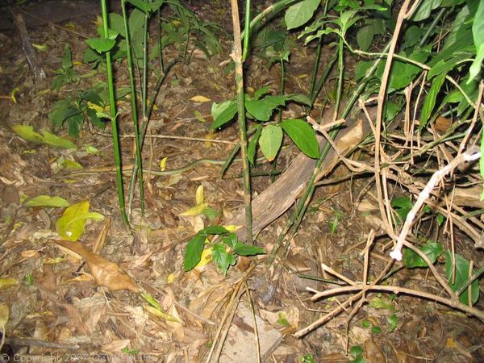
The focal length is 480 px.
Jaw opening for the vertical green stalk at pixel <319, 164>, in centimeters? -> around 1.3cm
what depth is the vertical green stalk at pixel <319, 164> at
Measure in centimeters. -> around 114.5cm
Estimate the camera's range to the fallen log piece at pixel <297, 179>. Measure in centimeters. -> around 126.6cm
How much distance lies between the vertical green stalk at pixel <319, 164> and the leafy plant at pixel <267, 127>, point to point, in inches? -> around 7.7in
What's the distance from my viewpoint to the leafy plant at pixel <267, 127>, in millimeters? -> around 1020mm
